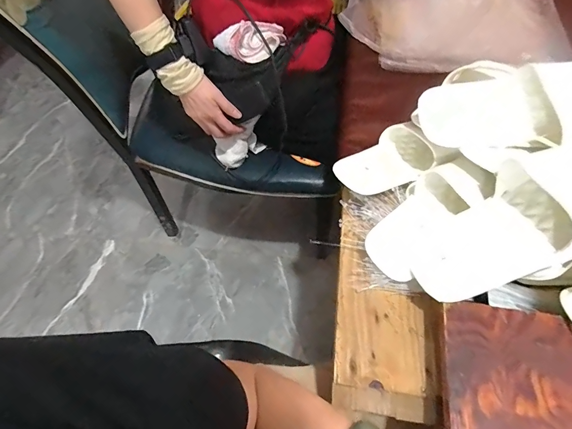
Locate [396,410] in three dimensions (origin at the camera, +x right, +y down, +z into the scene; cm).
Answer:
(12.0, 21.3, 37.3)

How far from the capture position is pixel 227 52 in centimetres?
58.9

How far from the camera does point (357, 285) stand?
1.425 ft

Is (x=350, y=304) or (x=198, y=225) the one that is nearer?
(x=350, y=304)

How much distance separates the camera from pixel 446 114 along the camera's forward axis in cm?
44.7

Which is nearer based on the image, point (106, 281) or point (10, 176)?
point (106, 281)

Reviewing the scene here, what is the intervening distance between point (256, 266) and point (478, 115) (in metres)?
0.791

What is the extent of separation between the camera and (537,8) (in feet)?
2.329

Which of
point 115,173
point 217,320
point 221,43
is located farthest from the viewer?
point 115,173

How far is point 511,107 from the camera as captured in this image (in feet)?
1.447

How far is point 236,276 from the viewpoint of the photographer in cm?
108.1

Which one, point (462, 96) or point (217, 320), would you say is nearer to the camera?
point (462, 96)

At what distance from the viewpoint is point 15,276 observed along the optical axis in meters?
1.168

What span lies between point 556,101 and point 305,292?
801 mm

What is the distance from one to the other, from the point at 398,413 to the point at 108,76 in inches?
30.82

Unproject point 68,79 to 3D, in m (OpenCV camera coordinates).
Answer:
(-0.430, -0.268, 0.678)

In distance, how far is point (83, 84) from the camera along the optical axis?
0.688 metres

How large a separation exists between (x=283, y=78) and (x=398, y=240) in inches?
15.64

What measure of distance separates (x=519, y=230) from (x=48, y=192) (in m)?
1.435

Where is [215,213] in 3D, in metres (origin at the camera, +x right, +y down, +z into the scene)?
(-0.242, -0.003, 1.175)

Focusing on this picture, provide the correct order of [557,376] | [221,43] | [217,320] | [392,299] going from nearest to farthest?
[557,376] < [392,299] < [221,43] < [217,320]

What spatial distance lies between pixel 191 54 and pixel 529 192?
0.534 meters

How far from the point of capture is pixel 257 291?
1049 mm
